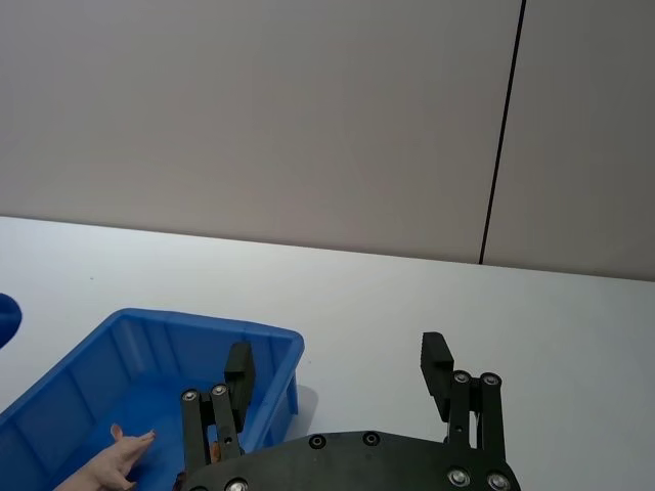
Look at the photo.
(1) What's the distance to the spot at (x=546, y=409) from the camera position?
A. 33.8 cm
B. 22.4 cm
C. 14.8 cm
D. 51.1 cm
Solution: A
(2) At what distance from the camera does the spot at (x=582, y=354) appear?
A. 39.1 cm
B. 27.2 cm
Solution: A
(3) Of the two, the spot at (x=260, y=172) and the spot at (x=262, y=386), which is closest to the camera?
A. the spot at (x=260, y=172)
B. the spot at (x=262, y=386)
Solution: B
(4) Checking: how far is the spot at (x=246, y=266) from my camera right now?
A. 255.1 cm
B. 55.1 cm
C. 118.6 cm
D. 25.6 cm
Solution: B
